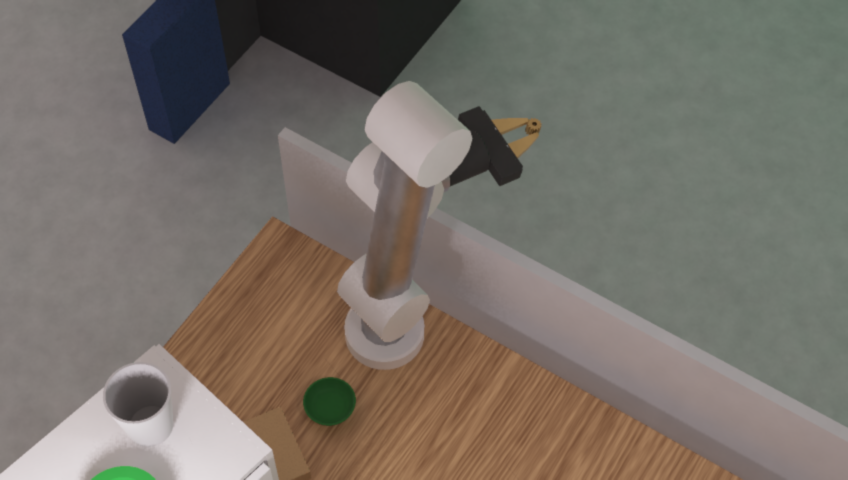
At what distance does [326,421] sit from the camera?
2002 millimetres

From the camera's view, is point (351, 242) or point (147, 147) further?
point (147, 147)

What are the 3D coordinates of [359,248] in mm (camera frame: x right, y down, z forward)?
(-111, 15, 2241)

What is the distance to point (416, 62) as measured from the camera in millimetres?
3554

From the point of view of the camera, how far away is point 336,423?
1.985 meters

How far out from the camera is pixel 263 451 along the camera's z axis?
63.35 inches

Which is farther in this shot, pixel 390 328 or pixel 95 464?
pixel 390 328

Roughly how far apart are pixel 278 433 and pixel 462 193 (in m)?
1.454

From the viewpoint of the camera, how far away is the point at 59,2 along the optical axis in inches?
143.98

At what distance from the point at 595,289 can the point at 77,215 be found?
1.306 metres

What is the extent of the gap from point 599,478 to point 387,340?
0.381m

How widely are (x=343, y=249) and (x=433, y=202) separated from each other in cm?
44.5

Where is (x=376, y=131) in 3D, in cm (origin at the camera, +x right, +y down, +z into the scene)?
(-6.2, -14.1, 169.4)

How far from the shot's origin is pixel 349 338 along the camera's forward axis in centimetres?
204.7

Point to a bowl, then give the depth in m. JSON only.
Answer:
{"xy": [329, 401], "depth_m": 2.023}

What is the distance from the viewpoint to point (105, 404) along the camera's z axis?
153.6 cm

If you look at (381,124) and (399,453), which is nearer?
(381,124)

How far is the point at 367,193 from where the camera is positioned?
6.043 feet
